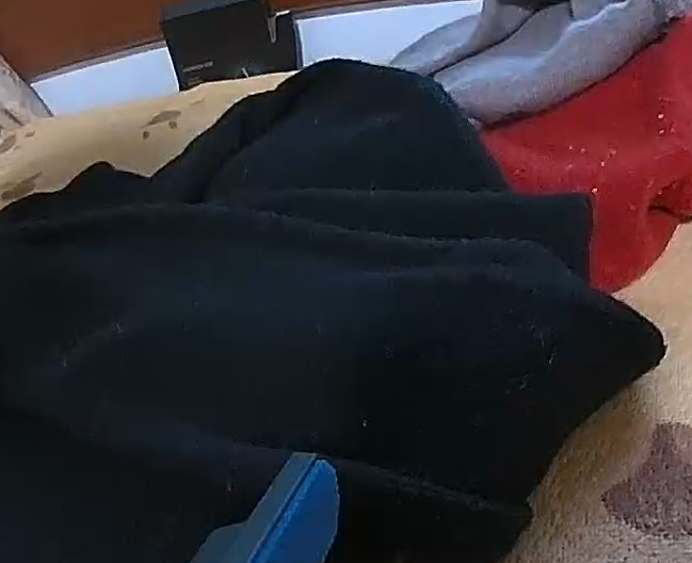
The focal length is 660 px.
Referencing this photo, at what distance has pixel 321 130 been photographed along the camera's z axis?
0.911ft

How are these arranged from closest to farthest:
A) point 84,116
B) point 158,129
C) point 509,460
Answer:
point 509,460 → point 158,129 → point 84,116

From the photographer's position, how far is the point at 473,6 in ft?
1.614

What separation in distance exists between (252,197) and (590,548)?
0.579 ft

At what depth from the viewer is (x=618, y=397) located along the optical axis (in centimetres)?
19.0

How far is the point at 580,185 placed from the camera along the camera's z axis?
0.719 feet

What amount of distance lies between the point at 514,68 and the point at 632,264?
0.099 metres

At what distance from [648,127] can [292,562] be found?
0.667 feet

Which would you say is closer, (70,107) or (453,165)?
(453,165)

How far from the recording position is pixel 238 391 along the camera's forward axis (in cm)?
17.7

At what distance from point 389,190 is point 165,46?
1.468ft

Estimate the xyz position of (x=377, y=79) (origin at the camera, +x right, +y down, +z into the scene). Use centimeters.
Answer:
(1.1, -8.9, 28.4)

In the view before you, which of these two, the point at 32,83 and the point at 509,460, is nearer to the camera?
the point at 509,460

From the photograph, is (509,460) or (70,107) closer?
(509,460)

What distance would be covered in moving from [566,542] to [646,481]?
1.18 inches

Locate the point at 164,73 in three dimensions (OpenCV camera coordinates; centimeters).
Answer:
(-18.6, -19.7, 60.6)

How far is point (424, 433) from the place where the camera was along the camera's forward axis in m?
0.165

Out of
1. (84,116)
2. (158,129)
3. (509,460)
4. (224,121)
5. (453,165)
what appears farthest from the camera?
(84,116)

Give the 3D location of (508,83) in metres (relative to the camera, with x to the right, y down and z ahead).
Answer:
(0.065, -0.083, 0.259)

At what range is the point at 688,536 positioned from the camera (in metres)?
0.145

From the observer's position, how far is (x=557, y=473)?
175 millimetres

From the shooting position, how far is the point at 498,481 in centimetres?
15.9

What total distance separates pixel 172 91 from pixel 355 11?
0.673ft
